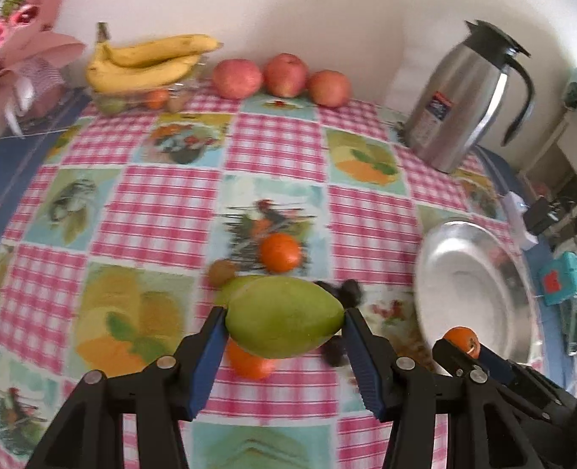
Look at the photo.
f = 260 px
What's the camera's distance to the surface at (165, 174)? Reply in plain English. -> Seen from the camera, the surface at (165, 174) lies at a depth of 27.1 cm.
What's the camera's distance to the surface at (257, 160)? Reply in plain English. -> Seen from the camera, the surface at (257, 160) lies at a depth of 30.4 cm.
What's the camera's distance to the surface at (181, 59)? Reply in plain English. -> Seen from the camera, the surface at (181, 59) lies at a depth of 31.1 cm.
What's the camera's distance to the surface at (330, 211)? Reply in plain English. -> Seen from the camera, the surface at (330, 211) lies at a depth of 28.5 cm.
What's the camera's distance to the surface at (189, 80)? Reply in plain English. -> Seen from the camera, the surface at (189, 80) lies at a depth of 30.4 cm.
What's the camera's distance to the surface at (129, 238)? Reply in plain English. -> Seen from the camera, the surface at (129, 238) lies at a depth of 22.4 cm.
